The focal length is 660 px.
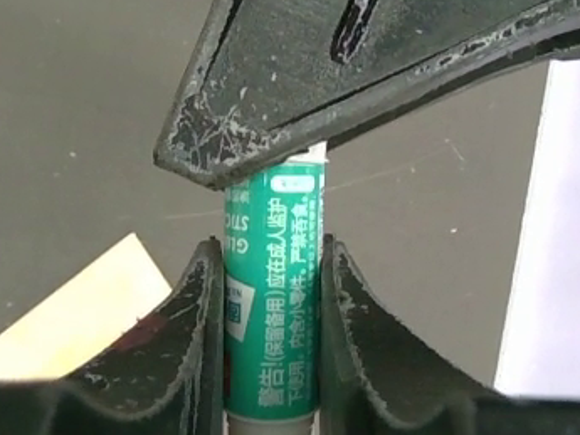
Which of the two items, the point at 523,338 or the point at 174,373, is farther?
the point at 523,338

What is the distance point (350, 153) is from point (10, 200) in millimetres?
278

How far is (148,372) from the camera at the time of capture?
0.273ft

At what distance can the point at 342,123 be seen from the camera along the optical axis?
0.357 feet

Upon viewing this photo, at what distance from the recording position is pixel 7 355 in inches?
16.08

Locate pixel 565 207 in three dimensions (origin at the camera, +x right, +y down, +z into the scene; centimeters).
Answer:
(30.9, -1.2, 73.3)

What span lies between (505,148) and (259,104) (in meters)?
0.64

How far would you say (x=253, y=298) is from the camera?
118 mm

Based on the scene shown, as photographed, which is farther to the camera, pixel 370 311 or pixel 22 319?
pixel 22 319

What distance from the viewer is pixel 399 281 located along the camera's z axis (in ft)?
2.05

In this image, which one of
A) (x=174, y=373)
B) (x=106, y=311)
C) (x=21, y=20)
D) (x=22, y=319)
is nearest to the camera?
(x=174, y=373)

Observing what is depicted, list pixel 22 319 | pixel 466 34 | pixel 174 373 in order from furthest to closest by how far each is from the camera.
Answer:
1. pixel 22 319
2. pixel 466 34
3. pixel 174 373

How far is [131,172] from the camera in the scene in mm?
441

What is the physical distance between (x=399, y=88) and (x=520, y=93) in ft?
2.13

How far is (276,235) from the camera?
114 mm

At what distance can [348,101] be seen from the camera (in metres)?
0.11

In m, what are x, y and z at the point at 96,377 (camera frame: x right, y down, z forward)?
(-0.023, 0.019, 0.081)

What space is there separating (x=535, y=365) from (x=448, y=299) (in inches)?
6.15

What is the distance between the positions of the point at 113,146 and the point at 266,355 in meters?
0.34

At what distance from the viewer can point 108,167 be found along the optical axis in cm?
43.0

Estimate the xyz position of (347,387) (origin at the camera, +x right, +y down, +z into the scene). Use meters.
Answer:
(0.007, 0.020, 0.080)

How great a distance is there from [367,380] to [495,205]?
655mm

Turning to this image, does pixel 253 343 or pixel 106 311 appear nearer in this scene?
pixel 253 343
